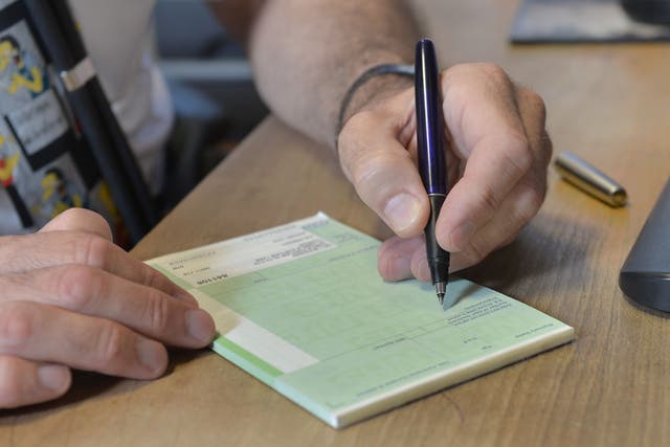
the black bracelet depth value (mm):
758
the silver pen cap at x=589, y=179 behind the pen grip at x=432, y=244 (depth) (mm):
127
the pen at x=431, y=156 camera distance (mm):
609
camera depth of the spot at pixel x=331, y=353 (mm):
544
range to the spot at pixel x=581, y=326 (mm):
573
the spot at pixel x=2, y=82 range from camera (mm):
740
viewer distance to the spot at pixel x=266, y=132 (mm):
829
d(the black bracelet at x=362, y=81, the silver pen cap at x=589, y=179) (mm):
140
